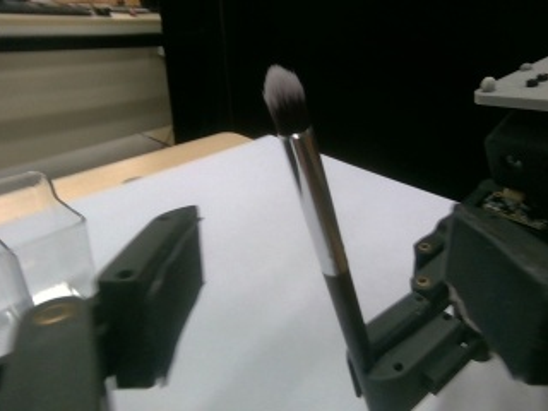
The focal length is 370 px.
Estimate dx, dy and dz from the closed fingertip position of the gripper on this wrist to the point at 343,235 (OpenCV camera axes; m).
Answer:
(0.062, 0.026, 0.292)

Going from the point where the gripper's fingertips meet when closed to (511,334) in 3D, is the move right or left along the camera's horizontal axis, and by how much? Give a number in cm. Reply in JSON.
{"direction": "right", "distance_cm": 3.5}

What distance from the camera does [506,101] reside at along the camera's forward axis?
0.450 ft

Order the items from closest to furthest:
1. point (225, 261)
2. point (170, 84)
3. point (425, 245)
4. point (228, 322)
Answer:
point (425, 245) < point (228, 322) < point (225, 261) < point (170, 84)

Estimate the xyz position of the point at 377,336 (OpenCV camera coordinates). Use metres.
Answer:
(0.036, 0.045, 0.127)

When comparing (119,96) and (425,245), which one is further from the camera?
(119,96)

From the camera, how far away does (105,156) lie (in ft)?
5.975

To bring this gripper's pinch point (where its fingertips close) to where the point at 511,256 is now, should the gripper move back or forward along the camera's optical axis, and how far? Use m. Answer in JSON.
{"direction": "back", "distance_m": 0.037}

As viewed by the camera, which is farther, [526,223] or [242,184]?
[242,184]

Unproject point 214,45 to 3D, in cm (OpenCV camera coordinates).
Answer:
(-21.2, -57.9, 134.2)

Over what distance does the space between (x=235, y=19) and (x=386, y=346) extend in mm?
1387

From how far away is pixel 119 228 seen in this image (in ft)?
1.245

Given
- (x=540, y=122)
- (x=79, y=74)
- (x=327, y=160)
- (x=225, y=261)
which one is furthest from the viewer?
(x=79, y=74)

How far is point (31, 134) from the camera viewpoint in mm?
1384

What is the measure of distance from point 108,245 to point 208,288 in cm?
11.2

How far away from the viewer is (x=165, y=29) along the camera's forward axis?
122.1cm

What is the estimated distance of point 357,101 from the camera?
3.511ft

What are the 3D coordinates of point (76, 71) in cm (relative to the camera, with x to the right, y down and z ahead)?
(-74.7, -50.9, 141.8)

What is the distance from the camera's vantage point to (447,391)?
0.817 feet

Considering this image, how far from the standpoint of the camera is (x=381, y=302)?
319 millimetres

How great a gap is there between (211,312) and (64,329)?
0.804 ft

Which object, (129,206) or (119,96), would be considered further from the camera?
(119,96)

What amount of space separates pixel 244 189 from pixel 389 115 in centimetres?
68.5

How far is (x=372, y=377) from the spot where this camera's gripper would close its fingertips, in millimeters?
51

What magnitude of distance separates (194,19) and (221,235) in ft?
3.673

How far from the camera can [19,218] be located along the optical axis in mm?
259

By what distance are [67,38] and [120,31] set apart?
47.3 cm
